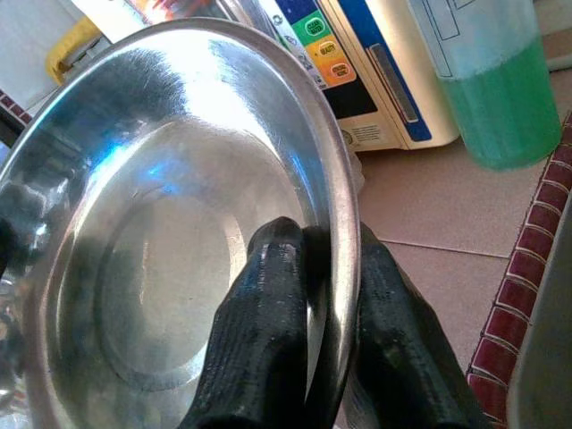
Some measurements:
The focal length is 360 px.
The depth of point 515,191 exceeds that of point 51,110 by 0.088 metres.
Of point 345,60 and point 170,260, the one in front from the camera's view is point 170,260.
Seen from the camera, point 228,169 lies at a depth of 0.137 metres.
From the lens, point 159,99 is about 0.150 metres away.
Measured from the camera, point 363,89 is 0.289 metres away.
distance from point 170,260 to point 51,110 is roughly 0.088 metres
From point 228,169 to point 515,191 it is 0.211 metres.
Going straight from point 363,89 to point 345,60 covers 0.028 metres.
